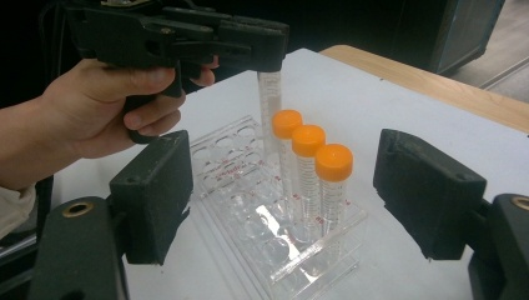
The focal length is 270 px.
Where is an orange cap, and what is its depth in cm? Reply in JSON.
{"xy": [333, 165], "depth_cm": 14.6}
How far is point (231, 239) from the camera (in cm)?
25.7
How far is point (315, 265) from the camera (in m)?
0.193
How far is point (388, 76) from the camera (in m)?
0.480
